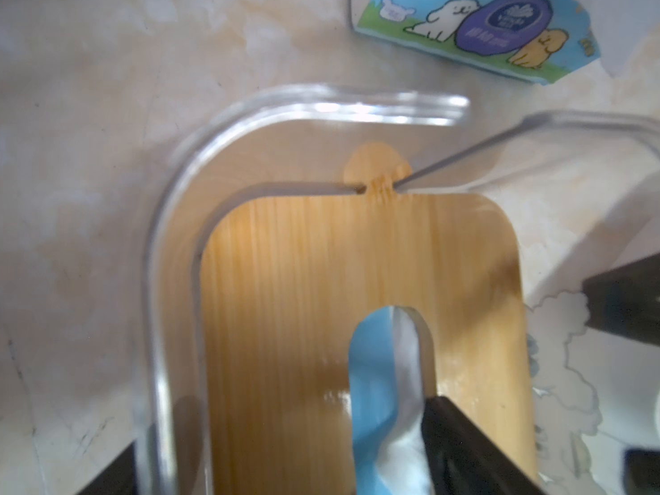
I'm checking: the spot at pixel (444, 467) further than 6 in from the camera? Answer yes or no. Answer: no
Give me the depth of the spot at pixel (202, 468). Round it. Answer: about 3 in
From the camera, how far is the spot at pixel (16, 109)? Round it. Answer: about 4 in
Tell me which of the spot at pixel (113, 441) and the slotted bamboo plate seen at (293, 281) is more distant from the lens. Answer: the spot at pixel (113, 441)
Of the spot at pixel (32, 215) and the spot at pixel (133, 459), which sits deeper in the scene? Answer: the spot at pixel (32, 215)
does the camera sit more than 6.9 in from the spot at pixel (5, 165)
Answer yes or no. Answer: no
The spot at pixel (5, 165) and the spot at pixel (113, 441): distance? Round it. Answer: about 4 in
